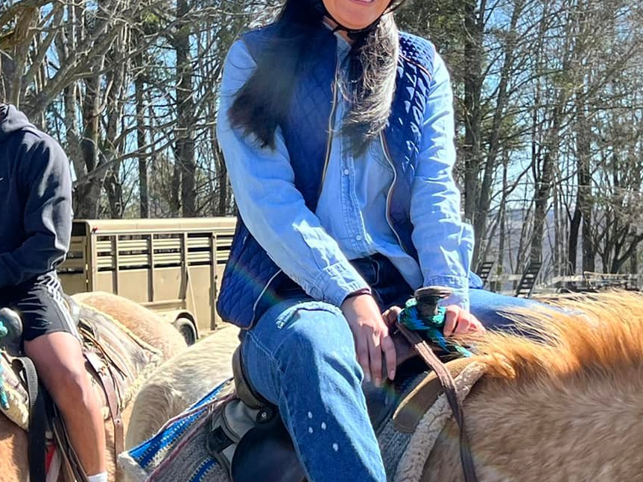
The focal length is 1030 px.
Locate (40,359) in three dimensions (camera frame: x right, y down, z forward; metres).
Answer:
(-1.13, 0.47, 4.28)

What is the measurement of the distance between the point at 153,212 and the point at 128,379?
25138mm

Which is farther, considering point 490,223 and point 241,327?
point 490,223

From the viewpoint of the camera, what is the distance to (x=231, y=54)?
8.16ft

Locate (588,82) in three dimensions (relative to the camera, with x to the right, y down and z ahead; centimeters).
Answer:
(687, -409, 2616)

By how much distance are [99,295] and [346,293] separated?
496 cm

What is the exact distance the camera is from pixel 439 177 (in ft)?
8.24

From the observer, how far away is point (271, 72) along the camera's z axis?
248 centimetres

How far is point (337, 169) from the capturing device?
8.04ft

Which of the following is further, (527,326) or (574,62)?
(574,62)

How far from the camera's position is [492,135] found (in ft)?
84.5

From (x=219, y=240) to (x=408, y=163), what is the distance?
14.4 m

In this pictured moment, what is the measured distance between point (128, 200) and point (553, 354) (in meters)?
27.4

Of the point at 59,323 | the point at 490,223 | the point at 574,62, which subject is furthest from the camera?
the point at 490,223

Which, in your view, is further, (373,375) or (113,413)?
(113,413)

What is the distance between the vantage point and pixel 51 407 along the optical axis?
4.28m

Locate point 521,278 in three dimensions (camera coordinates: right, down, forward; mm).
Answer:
(5493, 1008, 28321)

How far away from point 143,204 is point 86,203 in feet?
20.5

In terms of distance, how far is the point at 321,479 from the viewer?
2045mm

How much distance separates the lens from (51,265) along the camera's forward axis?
169 inches

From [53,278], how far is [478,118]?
22.0 m

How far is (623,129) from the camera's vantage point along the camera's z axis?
89.5 feet

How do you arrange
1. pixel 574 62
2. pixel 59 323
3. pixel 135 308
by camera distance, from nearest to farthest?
pixel 59 323
pixel 135 308
pixel 574 62
